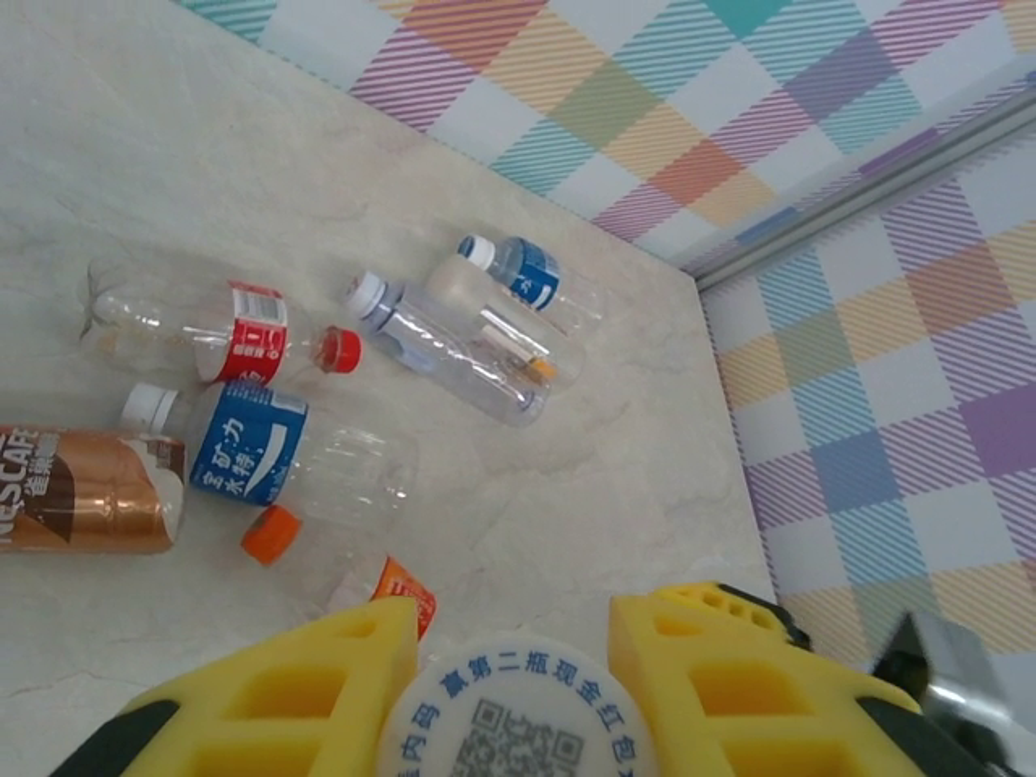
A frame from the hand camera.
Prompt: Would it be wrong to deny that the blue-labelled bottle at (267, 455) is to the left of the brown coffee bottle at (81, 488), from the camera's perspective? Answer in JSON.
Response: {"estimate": "no"}

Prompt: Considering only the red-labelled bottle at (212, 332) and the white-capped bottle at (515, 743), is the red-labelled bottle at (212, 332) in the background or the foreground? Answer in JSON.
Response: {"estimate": "the background"}

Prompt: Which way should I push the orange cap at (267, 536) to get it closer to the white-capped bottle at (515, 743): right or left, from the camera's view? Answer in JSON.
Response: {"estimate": "right"}

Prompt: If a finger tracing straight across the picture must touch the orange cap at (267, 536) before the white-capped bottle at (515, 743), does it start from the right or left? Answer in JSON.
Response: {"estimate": "left"}

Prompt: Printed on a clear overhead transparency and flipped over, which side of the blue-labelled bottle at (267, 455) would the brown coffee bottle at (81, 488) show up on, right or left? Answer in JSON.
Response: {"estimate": "right"}

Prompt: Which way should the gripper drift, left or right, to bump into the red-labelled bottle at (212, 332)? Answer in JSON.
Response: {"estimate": "left"}

